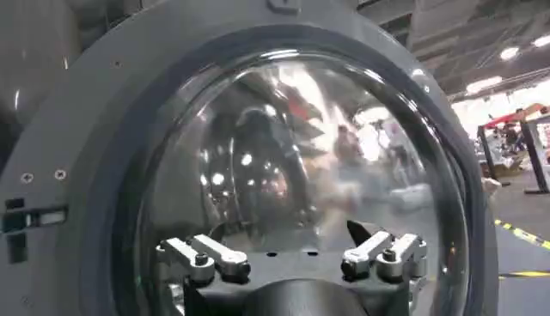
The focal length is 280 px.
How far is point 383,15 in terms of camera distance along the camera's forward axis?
4.698 meters
